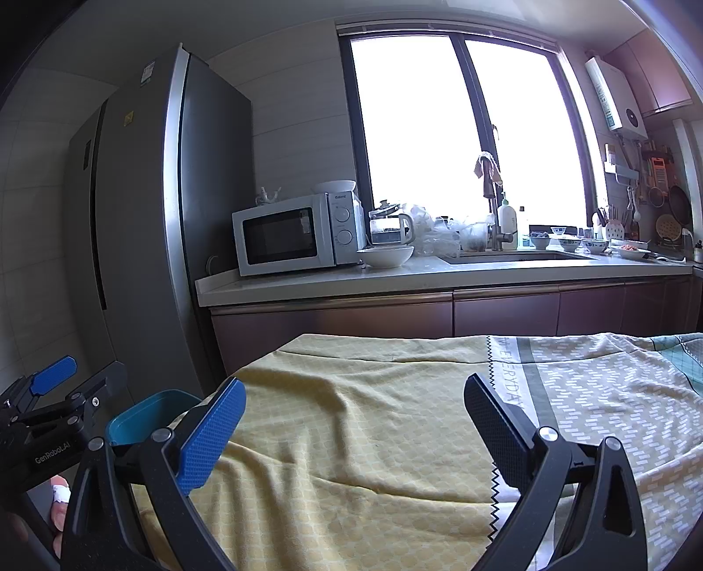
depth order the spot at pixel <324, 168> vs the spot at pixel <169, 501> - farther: spot at pixel <324, 168>
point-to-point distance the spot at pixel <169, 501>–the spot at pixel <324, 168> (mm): 1306
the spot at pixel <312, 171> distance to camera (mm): 1156
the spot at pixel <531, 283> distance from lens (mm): 622
